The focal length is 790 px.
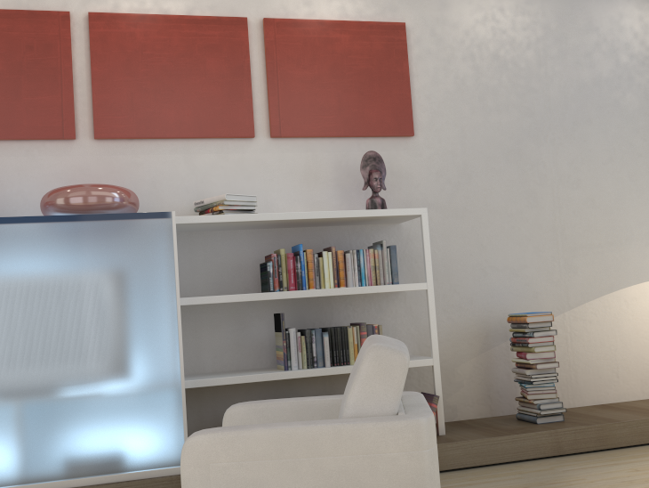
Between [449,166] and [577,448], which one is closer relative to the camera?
[577,448]

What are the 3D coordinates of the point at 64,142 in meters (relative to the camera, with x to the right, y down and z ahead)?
(-1.59, -0.62, 4.78)

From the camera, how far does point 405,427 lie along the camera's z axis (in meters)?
2.77

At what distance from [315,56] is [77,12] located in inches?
60.3

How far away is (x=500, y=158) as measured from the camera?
5.62 metres

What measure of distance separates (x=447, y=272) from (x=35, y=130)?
2.82 m

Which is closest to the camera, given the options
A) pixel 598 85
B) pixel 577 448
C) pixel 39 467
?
pixel 39 467

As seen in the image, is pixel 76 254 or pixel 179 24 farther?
pixel 179 24

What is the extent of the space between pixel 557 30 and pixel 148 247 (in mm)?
3515

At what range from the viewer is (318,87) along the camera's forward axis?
17.2ft

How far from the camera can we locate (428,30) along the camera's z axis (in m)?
5.55

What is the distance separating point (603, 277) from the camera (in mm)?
5764

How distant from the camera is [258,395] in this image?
4.97 m

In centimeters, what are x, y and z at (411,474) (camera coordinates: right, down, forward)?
(30, 80, 275)

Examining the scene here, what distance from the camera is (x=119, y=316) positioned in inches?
162

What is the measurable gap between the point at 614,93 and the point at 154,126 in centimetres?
342

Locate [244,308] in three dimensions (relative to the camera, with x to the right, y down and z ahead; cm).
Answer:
(-51, 41, 500)

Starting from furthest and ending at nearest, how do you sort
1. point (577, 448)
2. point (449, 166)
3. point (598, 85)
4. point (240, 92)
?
1. point (598, 85)
2. point (449, 166)
3. point (240, 92)
4. point (577, 448)

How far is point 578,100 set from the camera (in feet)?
19.2

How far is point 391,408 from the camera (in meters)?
2.90

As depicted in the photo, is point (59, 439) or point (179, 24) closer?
point (59, 439)

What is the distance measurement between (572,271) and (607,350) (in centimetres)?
63

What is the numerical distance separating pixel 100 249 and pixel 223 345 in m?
1.15
